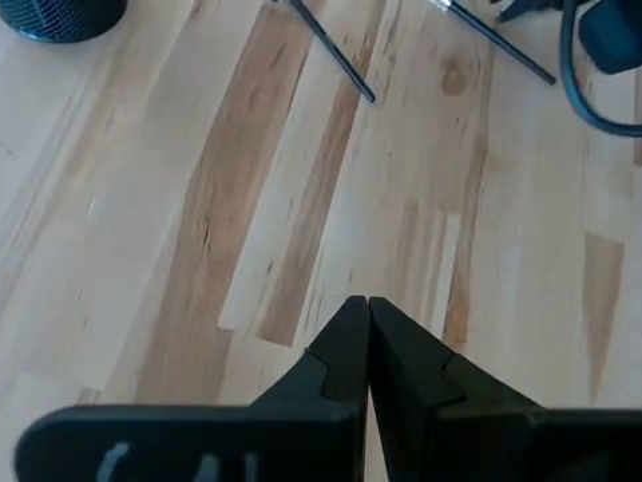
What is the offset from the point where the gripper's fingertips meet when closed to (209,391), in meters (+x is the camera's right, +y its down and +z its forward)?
(-0.073, 0.060, 0.124)

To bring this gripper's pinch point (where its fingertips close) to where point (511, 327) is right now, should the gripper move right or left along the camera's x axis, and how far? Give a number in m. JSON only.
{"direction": "right", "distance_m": 0.108}

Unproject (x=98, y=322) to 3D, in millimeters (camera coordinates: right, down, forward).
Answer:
(-120, 43, 235)

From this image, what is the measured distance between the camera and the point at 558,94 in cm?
33.6

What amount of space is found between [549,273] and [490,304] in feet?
0.17

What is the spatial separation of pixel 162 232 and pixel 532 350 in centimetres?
23.9

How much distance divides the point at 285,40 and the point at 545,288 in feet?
0.81

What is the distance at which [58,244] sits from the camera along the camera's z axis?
9.59 inches

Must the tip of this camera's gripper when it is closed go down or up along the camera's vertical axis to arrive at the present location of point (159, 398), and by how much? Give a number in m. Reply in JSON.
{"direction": "down", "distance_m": 0.062}

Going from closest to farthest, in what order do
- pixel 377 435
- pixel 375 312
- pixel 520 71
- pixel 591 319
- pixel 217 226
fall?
pixel 375 312 → pixel 377 435 → pixel 217 226 → pixel 591 319 → pixel 520 71

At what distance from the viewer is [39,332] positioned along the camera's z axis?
229 mm

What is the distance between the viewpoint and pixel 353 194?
28.2cm

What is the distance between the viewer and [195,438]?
0.04 m

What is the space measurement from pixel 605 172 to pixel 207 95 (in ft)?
0.97

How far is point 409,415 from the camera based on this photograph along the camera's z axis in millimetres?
68

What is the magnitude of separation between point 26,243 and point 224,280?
0.358ft

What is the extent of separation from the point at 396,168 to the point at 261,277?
11.7 centimetres

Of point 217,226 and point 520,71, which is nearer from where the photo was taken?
point 217,226

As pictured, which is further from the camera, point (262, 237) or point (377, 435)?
point (262, 237)

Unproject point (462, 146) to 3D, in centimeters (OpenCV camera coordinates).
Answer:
(10.1, -6.7, 30.7)

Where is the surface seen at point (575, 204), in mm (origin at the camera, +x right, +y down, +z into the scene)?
(185, -27, 307)

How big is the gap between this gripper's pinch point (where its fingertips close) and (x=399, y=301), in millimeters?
160

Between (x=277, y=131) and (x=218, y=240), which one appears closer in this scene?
(x=218, y=240)

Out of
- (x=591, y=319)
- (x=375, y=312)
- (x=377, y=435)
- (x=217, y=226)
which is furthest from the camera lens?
(x=591, y=319)

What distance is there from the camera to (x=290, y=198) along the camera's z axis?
0.900 feet

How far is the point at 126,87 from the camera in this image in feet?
0.92

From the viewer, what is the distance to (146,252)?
0.25 m
